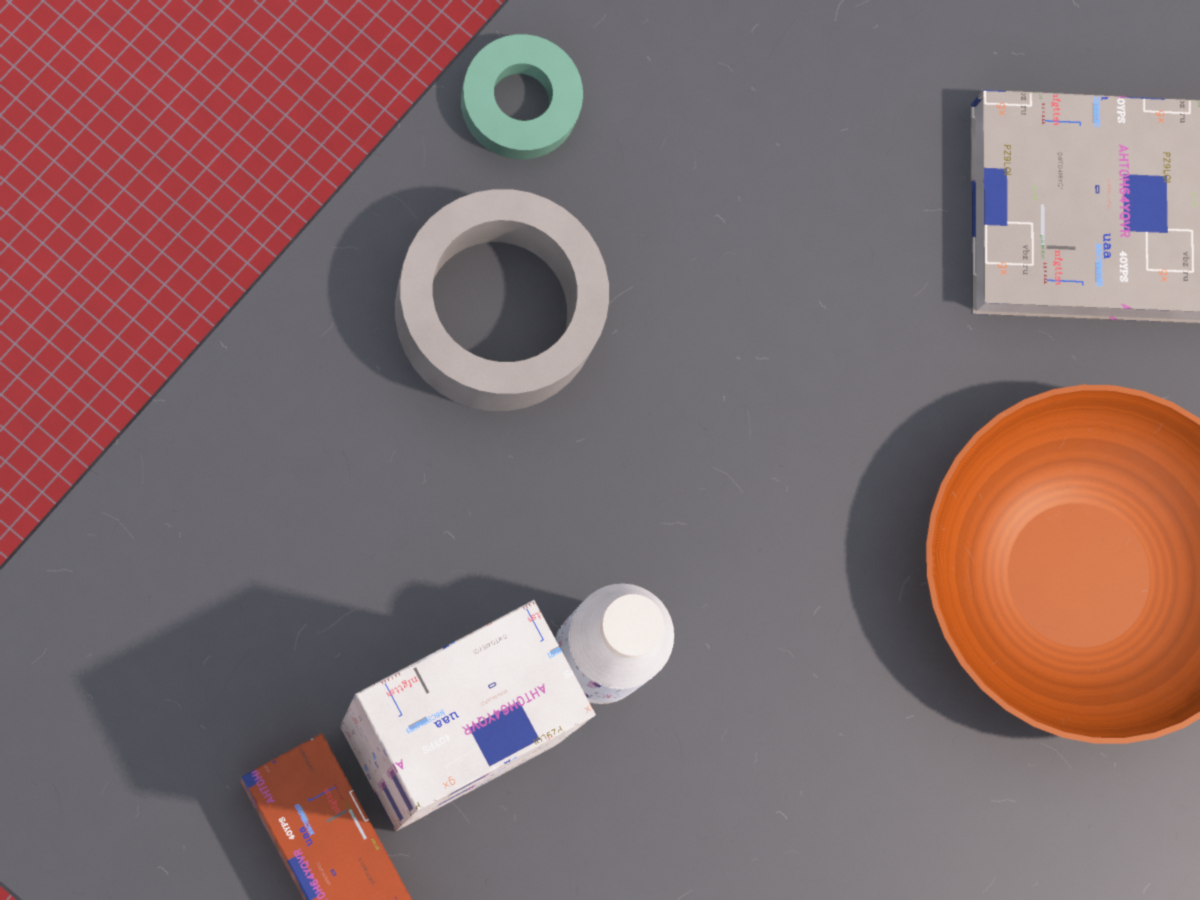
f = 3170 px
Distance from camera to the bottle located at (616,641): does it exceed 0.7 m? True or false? True
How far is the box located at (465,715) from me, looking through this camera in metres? Roughly 1.48 m from the viewpoint.
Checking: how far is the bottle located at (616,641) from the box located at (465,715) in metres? I'd say 0.09 m.
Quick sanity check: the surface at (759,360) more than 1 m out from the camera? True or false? True
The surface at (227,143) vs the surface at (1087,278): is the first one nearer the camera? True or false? False
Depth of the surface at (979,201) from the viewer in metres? It's about 1.73 m away.
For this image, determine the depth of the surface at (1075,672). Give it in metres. Somewhere near 1.69 m.
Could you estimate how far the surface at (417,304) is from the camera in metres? Estimated at 1.64 m.
